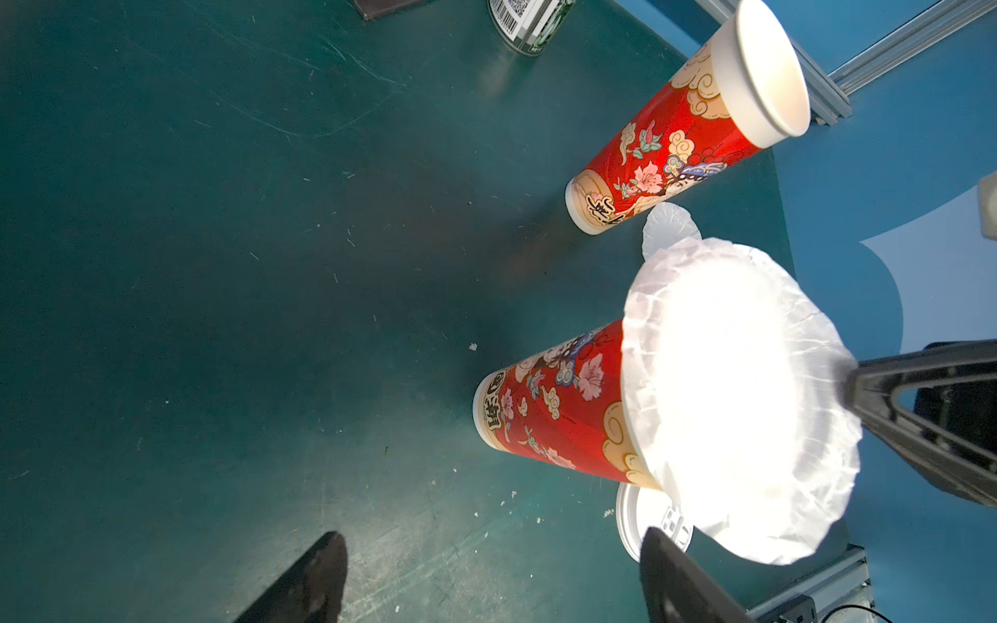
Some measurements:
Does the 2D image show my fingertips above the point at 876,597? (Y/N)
Y.
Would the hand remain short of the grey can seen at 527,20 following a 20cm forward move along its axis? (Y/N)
Y
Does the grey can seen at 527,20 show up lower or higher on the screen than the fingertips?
The grey can seen at 527,20 is higher in the image.
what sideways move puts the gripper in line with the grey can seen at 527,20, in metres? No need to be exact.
0.03m right or so.
